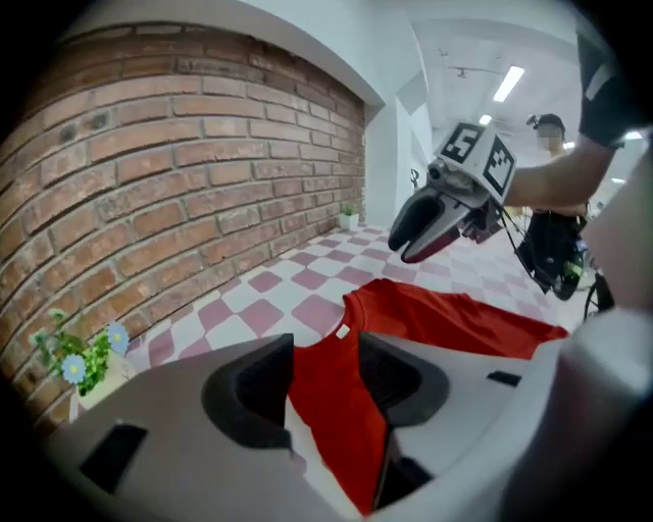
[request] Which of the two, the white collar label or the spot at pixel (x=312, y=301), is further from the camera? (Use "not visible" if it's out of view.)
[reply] The spot at pixel (x=312, y=301)
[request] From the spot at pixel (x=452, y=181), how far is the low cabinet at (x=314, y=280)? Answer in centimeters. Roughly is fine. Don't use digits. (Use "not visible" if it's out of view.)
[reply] not visible
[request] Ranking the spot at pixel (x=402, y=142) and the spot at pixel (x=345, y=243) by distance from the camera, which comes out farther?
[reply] The spot at pixel (x=402, y=142)
